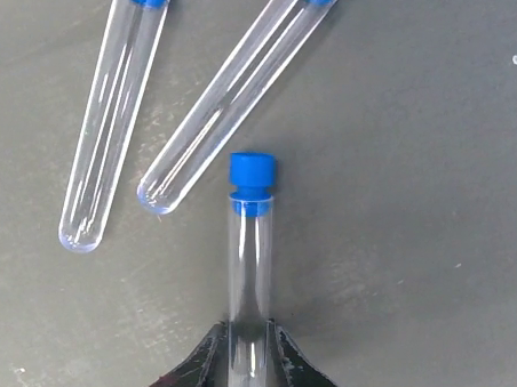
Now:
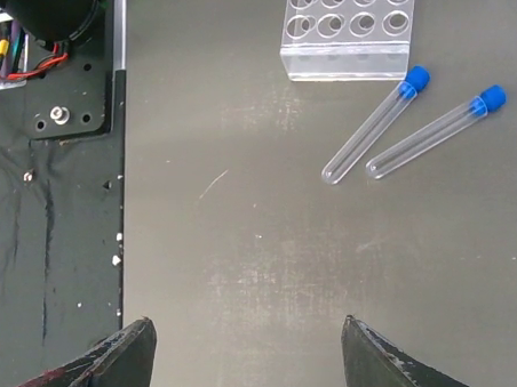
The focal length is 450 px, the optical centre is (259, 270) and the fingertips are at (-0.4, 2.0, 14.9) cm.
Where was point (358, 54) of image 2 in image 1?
out of view
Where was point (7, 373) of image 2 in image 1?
out of view
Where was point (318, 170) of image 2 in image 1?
[55, 233]
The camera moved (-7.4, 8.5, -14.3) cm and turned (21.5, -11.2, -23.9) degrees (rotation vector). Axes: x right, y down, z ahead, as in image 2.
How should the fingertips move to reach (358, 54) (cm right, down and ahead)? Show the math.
Same point in image 1: out of view, so can't triangulate
Depth: about 25.9 cm
Right of the camera: about 5.8 cm
Down from the camera: about -12.6 cm
From the fingertips = (right, down, depth) - fingertips = (5.8, -12.6, 25.9) - (-0.4, 2.0, 14.9) = (6.2, -14.6, 11.0) cm
Between the fingers? no
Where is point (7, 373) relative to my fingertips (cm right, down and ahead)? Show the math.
Same point in image 1: out of view, so can't triangulate
Depth: about 33.4 cm
Right of the camera: about -18.9 cm
Down from the camera: about 7.8 cm
From the fingertips = (right, down, depth) - fingertips = (-18.9, 7.8, 33.4) - (-0.4, 2.0, 14.9) = (-18.5, 5.8, 18.5) cm
Between the fingers? no
